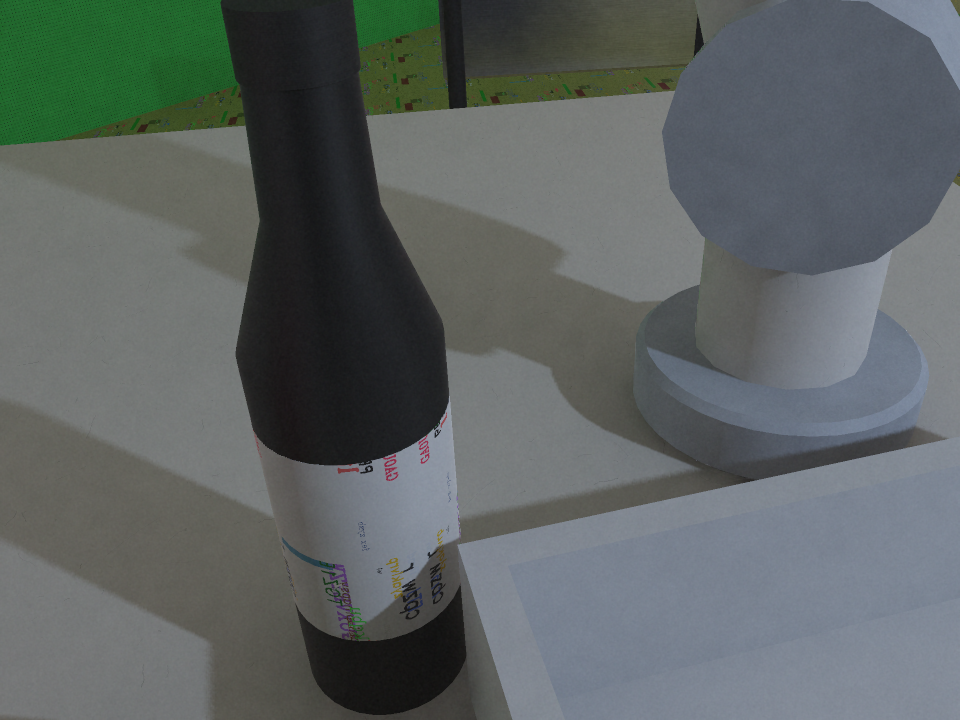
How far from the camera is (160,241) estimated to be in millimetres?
630

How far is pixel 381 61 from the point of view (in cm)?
359.2

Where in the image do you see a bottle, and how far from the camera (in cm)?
[344,372], 22.8 cm

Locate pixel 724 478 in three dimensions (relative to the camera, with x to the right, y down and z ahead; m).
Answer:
(0.111, 0.054, 0.398)

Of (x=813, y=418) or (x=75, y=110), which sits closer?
(x=813, y=418)

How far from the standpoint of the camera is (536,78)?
130.10 inches

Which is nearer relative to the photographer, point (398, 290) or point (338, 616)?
point (398, 290)

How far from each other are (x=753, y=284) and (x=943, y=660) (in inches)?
6.30

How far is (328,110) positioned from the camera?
0.20 metres

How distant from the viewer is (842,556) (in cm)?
30.1

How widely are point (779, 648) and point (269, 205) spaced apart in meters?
0.24

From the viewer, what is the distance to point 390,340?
9.10 inches

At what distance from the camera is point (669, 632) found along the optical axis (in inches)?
11.80

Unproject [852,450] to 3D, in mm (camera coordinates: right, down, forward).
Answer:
(161, 39, 379)

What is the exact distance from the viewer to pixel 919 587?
32.3 cm

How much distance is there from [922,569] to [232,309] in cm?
40.3

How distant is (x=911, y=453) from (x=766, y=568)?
0.06 metres

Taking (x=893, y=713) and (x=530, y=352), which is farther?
(x=530, y=352)
